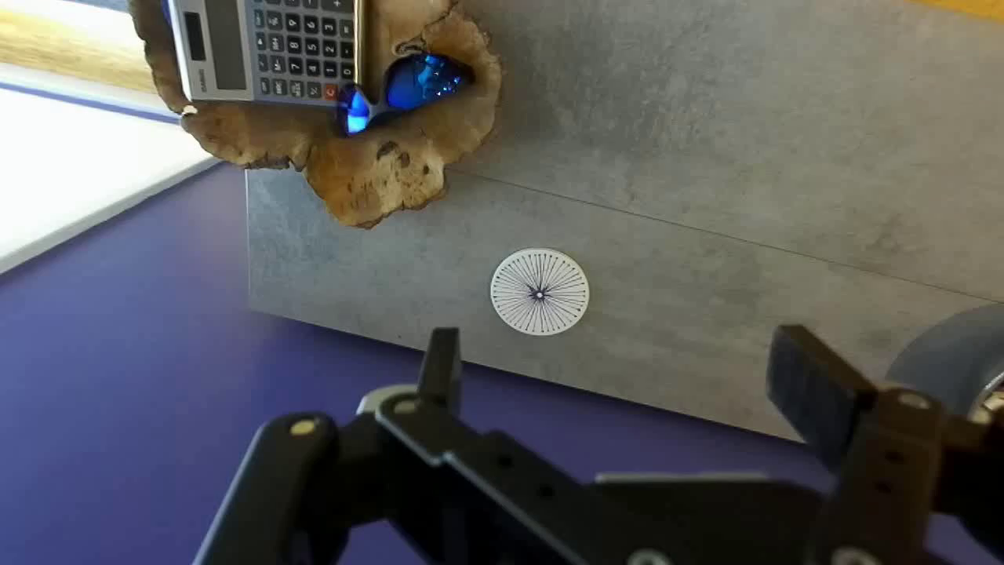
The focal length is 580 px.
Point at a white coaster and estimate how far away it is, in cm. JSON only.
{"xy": [538, 295], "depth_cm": 61.1}
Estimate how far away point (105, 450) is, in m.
0.52
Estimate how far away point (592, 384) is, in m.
0.67
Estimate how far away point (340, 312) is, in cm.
66.2
